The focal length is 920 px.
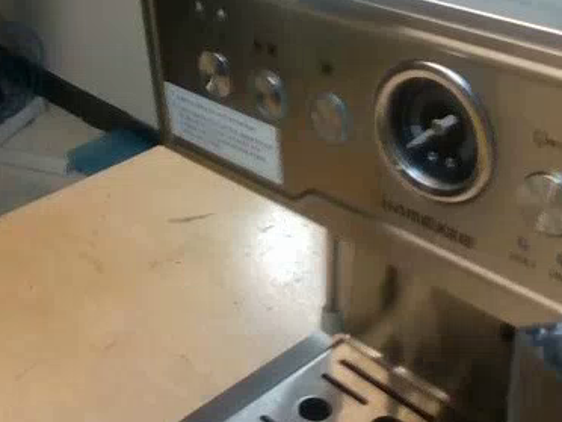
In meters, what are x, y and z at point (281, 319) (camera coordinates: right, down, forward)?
(0.001, 0.078, 0.666)

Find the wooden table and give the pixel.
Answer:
[24, 310]

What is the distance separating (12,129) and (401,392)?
2111 millimetres

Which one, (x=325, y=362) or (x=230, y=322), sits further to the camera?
(x=230, y=322)

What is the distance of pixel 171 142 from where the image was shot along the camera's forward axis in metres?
0.403

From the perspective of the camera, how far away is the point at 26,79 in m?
2.568

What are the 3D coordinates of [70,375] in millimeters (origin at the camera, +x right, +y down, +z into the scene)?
(-143, 112, 620)

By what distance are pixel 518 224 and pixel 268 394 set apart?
0.274 meters

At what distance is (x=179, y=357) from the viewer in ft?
2.075

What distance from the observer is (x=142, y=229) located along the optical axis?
2.529ft

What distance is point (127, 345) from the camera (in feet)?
2.115

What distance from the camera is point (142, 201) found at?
0.809 m

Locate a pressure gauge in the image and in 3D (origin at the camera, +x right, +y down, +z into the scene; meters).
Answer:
(432, 133), at (0.047, -0.024, 0.293)

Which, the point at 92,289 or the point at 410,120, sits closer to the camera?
the point at 410,120

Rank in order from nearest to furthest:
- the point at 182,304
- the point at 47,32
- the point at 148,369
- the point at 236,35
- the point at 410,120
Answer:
the point at 410,120
the point at 236,35
the point at 148,369
the point at 182,304
the point at 47,32

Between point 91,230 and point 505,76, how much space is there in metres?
0.563

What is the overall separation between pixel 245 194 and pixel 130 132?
1.521m

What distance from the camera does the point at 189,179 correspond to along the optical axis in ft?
2.759

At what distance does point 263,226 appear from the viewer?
2.527 ft
